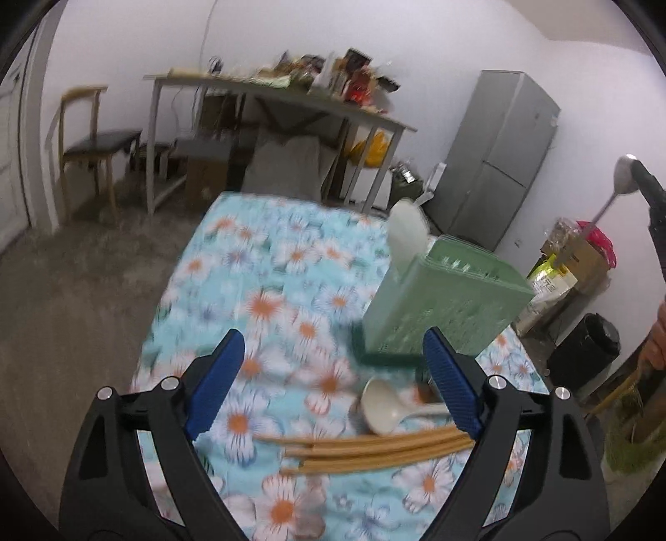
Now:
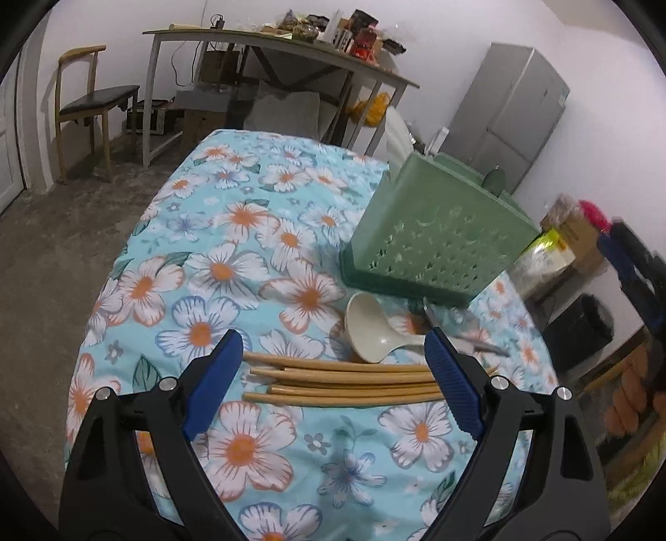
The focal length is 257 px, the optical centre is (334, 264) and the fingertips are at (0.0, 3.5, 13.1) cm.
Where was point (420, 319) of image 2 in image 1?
[426, 388]
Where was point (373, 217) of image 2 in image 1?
[382, 309]
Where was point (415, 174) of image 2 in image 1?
[418, 276]
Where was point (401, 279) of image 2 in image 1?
[408, 354]
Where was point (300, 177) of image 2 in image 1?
[310, 254]
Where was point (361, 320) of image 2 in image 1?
[374, 400]
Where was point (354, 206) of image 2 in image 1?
[362, 282]
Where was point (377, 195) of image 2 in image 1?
[384, 286]
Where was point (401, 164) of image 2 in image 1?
[405, 262]
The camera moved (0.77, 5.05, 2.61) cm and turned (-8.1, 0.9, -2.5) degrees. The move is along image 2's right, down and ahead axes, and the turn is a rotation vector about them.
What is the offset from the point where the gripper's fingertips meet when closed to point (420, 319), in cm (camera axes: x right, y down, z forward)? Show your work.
Match in image 1: (426, 388)
Lens distortion: too large to triangulate
Depth ≈ 24.2 cm
Right of the camera ≈ 8.6 cm
Down from the camera ≈ 5.4 cm
Offset = (right, down, depth) - fingertips = (8.6, 5.4, 24.2) - (0.0, 3.5, 13.1) = (8.6, 1.9, 11.1) cm
Would closing now pinch that exact spot? no
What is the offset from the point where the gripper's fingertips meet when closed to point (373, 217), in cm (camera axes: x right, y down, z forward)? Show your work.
Match in image 1: (382, 309)
Lens distortion: small
With the camera's turn undone = (382, 309) rotated by (8.1, -0.9, 2.5) degrees = (376, 274)
Parallax in y = 274 - 217 = 57 px
Pixels from centre = 274 - 264 = 10 px
Depth = (focal length · move down - pixels from centre · move ahead) / parallax = (257 · 5.05 - 10 · 2.61) / 57 = (1297.85 - 26.1) / 57 = 1271.75 / 57 = 22.3 cm
Right of the camera = (x - centre x) · depth / focal length = (373 - 334) · 22.3 / 257 = 3.4 cm
Down from the camera = (y - centre y) · depth / focal length = (217 - 264) · 22.3 / 257 = -4.1 cm
Offset = (right, down, depth) - fingertips = (3.4, -4.1, 22.3) - (0.0, 3.5, 13.1) = (3.4, -7.6, 9.2) cm
Would closing now pinch that exact spot? no
